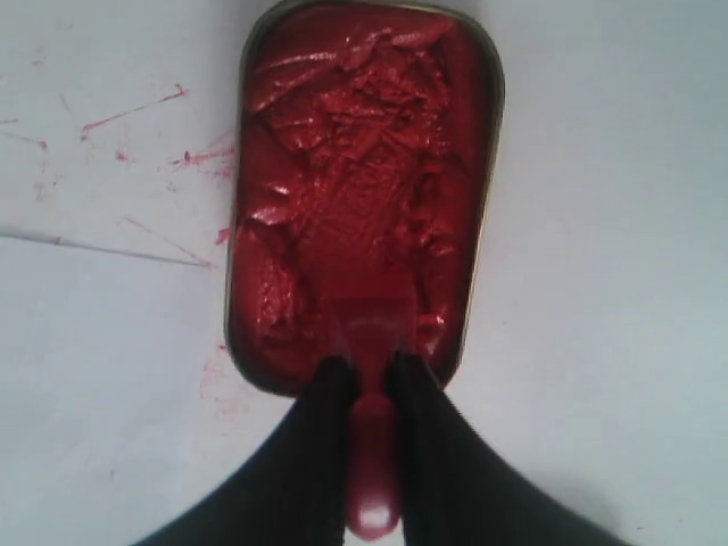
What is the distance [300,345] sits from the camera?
203mm

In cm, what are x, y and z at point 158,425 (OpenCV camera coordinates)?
(-8.1, 7.1, 22.4)

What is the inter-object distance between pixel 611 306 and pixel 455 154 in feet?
0.277

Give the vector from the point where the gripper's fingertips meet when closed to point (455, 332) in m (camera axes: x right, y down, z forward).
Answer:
(0.031, -0.002, 0.077)

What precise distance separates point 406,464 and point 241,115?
13.0 centimetres

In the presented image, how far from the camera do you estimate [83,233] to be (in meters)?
0.209

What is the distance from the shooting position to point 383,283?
0.130 meters

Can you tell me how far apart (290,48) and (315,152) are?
34 mm

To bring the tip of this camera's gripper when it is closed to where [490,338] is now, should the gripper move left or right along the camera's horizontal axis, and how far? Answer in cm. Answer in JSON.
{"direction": "right", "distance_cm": 4.8}

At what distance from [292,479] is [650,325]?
183mm

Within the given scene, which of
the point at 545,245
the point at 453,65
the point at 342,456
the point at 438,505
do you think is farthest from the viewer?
the point at 545,245

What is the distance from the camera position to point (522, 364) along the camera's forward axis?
0.713 ft

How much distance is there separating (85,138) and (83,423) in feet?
0.366

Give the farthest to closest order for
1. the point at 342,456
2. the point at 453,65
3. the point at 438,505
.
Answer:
the point at 453,65
the point at 342,456
the point at 438,505

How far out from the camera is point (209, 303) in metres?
0.214

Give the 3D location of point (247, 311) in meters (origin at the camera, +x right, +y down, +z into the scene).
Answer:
(-0.040, 0.022, 0.196)

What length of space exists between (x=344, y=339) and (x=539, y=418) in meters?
0.137

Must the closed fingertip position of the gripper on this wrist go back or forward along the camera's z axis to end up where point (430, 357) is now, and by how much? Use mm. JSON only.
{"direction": "forward", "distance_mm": 77}

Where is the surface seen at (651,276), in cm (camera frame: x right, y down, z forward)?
(10.7, 1.1, 20.9)

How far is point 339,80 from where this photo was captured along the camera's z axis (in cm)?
18.4

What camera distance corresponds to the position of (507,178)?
0.662 feet

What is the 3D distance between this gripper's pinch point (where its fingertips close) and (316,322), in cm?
8.7

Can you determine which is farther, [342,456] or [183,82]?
[183,82]

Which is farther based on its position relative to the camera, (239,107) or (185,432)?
(185,432)

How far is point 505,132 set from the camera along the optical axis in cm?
19.8

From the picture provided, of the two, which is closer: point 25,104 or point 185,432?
point 25,104

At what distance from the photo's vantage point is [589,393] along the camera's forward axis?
0.219m
